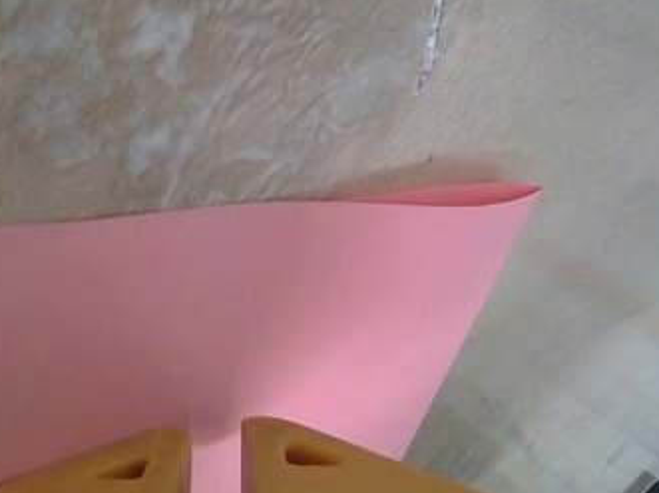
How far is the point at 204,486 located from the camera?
0.336 ft

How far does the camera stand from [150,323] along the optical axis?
0.248ft

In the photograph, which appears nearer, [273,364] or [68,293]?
[68,293]

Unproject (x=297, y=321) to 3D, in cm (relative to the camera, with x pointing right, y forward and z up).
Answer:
(-0.4, 9.6, -0.9)

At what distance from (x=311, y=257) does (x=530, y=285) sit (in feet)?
0.254

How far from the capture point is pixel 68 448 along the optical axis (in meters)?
0.078

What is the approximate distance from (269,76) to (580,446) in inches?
9.70

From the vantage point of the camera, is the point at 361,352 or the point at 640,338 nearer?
the point at 361,352

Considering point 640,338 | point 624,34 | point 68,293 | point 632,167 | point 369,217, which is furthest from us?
point 640,338

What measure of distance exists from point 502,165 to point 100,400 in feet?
0.225

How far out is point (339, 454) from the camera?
84mm

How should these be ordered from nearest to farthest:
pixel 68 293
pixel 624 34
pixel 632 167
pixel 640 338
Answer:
pixel 68 293 → pixel 624 34 → pixel 632 167 → pixel 640 338

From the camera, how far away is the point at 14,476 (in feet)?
0.243

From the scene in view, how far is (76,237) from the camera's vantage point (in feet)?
0.207

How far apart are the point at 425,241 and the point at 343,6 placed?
44 mm

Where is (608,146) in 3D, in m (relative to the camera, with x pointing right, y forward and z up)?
(0.049, 0.146, 0.018)

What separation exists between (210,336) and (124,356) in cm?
1.1

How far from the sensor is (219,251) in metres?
0.078

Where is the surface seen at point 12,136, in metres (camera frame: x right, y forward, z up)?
(-0.023, 0.053, 0.008)

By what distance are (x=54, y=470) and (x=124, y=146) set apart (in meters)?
0.036

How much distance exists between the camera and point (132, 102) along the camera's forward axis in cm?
6.0

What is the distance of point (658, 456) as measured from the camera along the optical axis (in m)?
0.469

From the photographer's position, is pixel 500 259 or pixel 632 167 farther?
pixel 632 167
